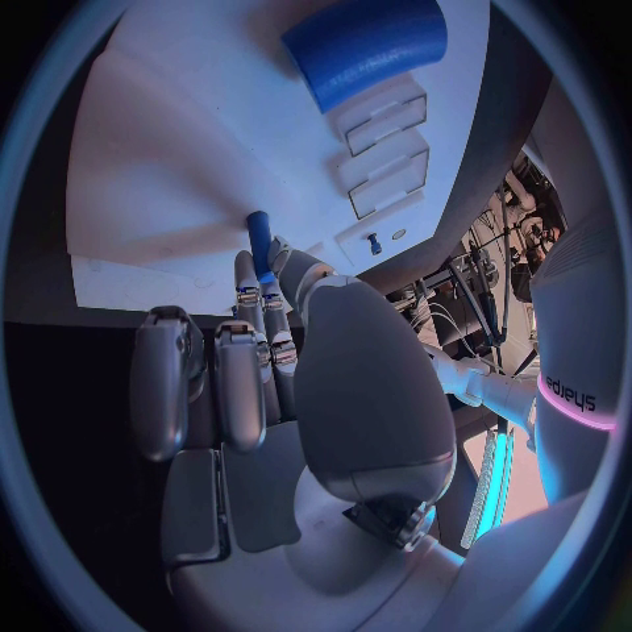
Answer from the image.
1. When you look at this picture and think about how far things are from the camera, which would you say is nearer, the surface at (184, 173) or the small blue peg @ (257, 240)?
The nearer one is the surface at (184, 173).
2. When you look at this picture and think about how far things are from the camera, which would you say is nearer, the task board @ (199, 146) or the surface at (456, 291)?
The nearer one is the task board @ (199, 146).
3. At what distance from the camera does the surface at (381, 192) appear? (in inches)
I'd estimate 4.9in.
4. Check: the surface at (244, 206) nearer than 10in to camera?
Yes
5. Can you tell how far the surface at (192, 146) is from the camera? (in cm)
Roughly 6.5cm.
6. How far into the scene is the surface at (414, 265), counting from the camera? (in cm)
Roughly 43.9cm.
